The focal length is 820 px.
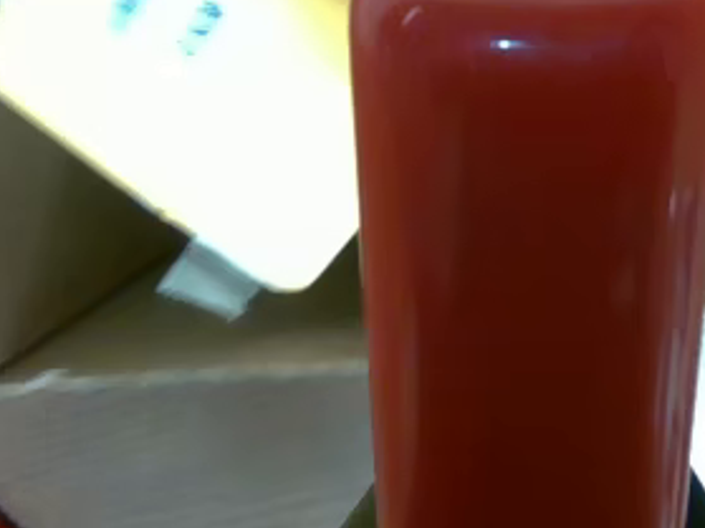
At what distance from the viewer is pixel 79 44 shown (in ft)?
0.537

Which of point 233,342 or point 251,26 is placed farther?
point 233,342

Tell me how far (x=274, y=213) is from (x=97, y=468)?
0.192 metres

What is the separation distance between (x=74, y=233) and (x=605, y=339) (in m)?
0.196

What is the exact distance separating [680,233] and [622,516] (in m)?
0.023

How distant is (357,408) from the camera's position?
0.962 ft

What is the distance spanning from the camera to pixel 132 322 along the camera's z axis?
0.212 m

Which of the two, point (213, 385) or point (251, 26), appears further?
point (213, 385)

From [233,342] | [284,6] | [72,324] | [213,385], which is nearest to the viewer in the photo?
[284,6]

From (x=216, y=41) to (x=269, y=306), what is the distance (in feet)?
0.225

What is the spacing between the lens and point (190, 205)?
0.574 ft

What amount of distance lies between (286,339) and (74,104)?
6.3 cm

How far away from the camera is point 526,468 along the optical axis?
62 millimetres

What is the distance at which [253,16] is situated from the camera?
15.3 cm

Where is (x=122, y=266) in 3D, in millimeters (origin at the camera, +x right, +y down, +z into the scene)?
(-62, 0, 245)

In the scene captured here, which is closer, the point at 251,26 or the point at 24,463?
the point at 251,26

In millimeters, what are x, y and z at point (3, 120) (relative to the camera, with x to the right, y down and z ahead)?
(-81, -35, 214)

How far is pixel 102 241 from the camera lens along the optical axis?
24.0 centimetres

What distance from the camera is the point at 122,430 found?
0.319 metres

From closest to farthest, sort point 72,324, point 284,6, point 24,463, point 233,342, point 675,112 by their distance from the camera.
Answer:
point 675,112, point 284,6, point 233,342, point 72,324, point 24,463

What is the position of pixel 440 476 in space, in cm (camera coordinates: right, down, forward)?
(0.7, 1.6, 6.3)

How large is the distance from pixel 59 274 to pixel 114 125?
6.8 centimetres

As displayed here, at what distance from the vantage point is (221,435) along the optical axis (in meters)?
0.310
